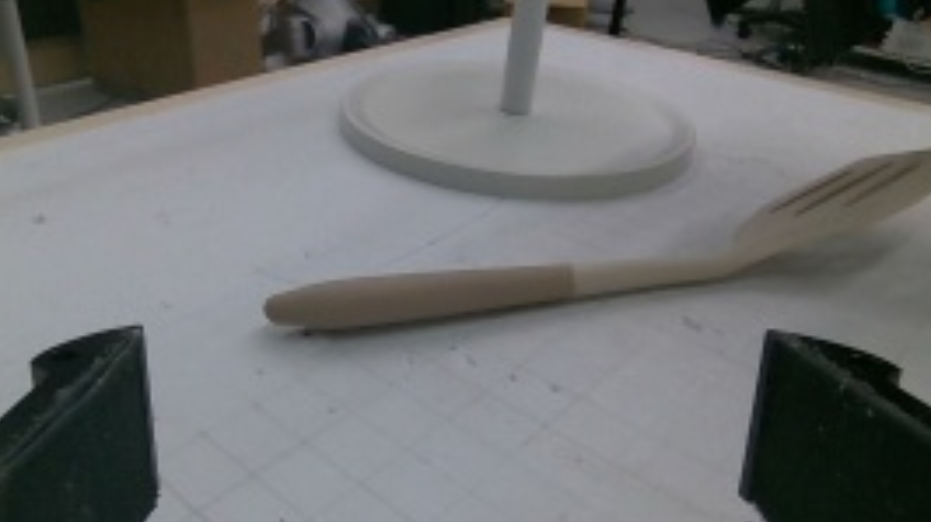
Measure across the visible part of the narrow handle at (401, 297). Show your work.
Actual size ≈ 11.7 cm
Opposite edges: (268, 312), (570, 279)
Size in pixels = √((570 - 268)² + (312 - 279)²) = 304 px
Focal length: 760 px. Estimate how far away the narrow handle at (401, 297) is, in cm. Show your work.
Distance = focal length × actual size / size in pixels = 760 × 11.7 / 304 = 29.2 cm
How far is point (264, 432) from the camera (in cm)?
23.4
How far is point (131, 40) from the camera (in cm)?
231.5
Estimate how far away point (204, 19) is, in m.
2.183
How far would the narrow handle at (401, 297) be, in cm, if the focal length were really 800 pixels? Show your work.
Distance = focal length × actual size / size in pixels = 800 × 11.7 / 304 = 30.8 cm
